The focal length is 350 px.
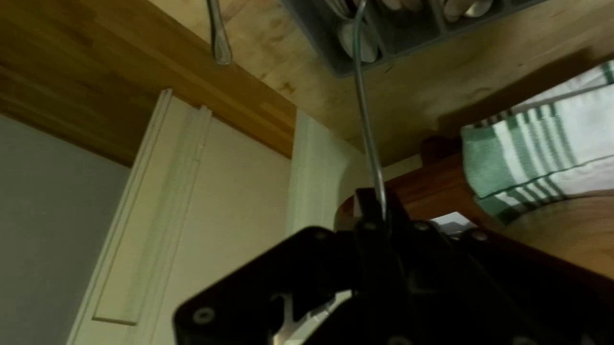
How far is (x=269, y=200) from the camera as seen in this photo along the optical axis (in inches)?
85.71

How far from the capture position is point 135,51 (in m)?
1.742

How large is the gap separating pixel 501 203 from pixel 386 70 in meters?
0.227

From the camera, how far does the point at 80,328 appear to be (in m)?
1.284

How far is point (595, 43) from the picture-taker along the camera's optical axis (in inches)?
16.88

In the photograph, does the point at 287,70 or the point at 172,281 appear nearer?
the point at 287,70

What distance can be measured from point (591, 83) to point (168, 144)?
5.844ft

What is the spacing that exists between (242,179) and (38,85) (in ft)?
4.175

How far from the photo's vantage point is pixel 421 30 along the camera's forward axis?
0.400 meters

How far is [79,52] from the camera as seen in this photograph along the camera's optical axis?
1.774 meters

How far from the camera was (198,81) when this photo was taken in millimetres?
1872

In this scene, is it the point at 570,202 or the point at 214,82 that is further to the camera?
the point at 214,82

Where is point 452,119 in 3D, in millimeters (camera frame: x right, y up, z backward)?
(227, 87, -559)

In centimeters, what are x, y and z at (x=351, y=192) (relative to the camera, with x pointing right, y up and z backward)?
(9.9, -4.4, -82.1)

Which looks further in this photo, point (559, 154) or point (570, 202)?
point (570, 202)

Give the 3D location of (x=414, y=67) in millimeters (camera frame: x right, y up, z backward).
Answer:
(143, 145, -477)

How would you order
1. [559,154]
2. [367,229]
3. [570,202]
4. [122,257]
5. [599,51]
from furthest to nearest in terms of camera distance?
[122,257] → [599,51] → [570,202] → [559,154] → [367,229]

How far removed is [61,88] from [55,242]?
0.932 m

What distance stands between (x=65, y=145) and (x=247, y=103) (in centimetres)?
140.1

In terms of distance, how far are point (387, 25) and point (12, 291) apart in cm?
243.8

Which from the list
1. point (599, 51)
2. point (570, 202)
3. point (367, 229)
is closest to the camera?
point (367, 229)

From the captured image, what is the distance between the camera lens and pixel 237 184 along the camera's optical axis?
2034mm

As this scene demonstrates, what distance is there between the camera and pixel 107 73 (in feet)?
6.169
